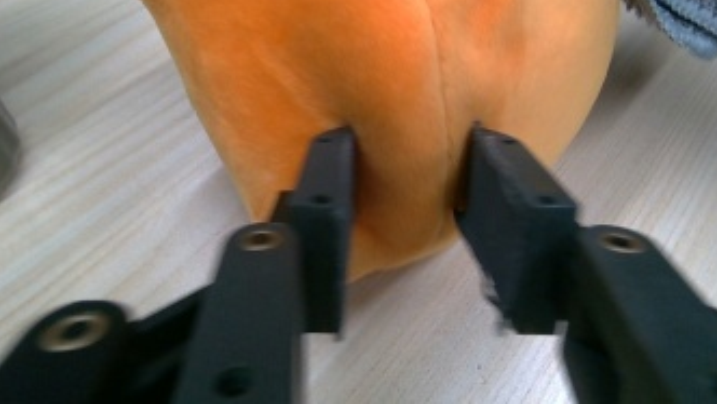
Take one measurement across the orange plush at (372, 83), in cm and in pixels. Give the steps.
Real size ~ 11.3 cm
Opposite edges: (184, 83), (601, 83)
Apparent size = 601 - 184 = 417 px
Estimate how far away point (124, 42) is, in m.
0.20
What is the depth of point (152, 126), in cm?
17.8
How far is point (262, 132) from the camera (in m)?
0.10
